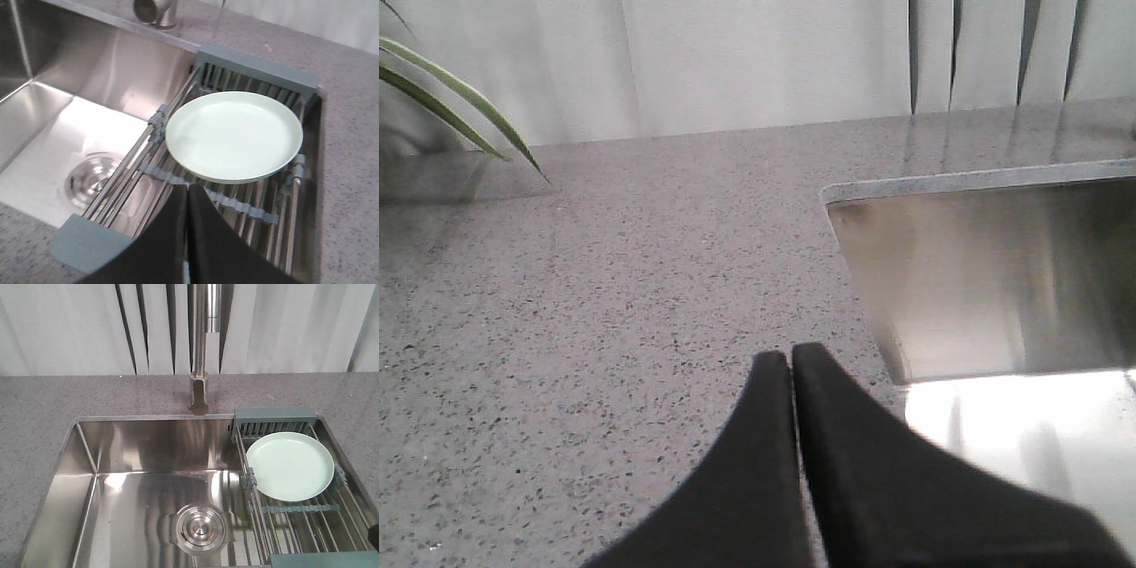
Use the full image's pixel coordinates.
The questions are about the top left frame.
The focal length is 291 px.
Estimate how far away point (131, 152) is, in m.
0.323
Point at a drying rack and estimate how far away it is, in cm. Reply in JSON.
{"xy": [254, 209], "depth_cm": 36.1}
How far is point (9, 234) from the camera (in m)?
0.215
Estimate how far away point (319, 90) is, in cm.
46.2
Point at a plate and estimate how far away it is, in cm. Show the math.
Position in the image: (234, 135)
Endpoints: (165, 137), (303, 137)
Size in the image = 303 - 165 = 138 px
Physical size ≈ 17.6 cm
Distance from the camera = focal length * physical size / size in the image = 291 * 17.6 / 138 = 37.1 cm
